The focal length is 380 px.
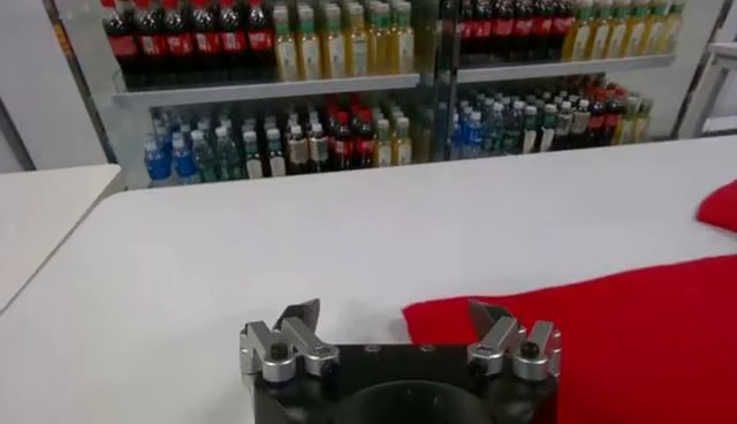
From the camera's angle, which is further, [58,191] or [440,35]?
[440,35]

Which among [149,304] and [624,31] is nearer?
[149,304]

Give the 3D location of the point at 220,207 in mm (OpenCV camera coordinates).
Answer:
(-152, -10, 387)

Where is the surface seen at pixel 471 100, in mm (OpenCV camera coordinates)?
(390, -444, 1439)

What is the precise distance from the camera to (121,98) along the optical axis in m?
1.05

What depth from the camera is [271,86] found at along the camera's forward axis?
3.585 ft

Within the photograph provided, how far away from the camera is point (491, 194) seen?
0.41 m

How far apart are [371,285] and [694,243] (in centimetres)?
29.2

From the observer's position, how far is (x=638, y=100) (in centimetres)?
142.9

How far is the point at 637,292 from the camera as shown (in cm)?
28.3

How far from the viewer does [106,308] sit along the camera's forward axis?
276 millimetres

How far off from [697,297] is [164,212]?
1.526ft

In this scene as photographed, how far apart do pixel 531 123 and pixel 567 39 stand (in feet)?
0.96

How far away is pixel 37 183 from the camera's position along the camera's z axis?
44.1 centimetres

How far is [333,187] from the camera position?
16.62 inches

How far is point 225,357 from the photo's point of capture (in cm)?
24.0

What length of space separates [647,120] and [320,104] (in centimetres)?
126.4

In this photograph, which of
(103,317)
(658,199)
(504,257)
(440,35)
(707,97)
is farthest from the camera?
(707,97)

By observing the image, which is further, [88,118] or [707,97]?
[88,118]

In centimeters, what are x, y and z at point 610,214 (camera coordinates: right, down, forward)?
(24.0, -0.3, 37.4)

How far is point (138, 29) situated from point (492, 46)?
40.87 inches

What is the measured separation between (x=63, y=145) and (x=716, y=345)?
6.939ft

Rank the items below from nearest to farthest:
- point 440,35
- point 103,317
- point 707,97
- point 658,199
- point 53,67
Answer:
1. point 103,317
2. point 658,199
3. point 440,35
4. point 707,97
5. point 53,67
